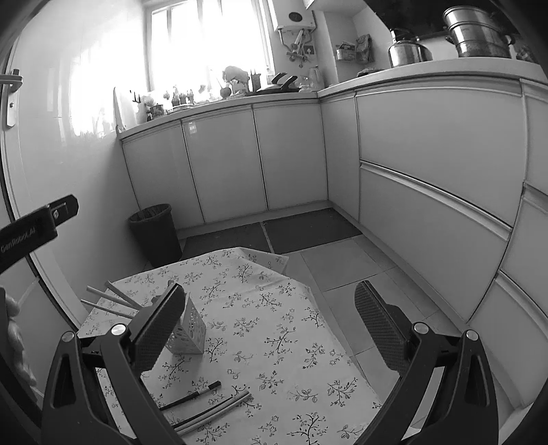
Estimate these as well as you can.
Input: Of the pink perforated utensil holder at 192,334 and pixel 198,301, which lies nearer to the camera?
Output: That's the pink perforated utensil holder at 192,334.
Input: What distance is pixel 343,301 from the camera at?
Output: Its depth is about 71.0 cm.
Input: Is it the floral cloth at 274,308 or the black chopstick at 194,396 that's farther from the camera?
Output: The floral cloth is farther.
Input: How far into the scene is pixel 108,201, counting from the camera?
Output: That's 81.6 cm.
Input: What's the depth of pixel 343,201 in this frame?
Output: Around 115.8 cm.
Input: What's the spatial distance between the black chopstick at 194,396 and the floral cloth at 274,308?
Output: Close to 23.9 cm.
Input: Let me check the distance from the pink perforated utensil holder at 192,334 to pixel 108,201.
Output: Estimated: 89.3 cm.
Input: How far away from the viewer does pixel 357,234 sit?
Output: I'd say 109.1 cm.
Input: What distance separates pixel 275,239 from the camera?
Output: Estimated at 117.5 cm.
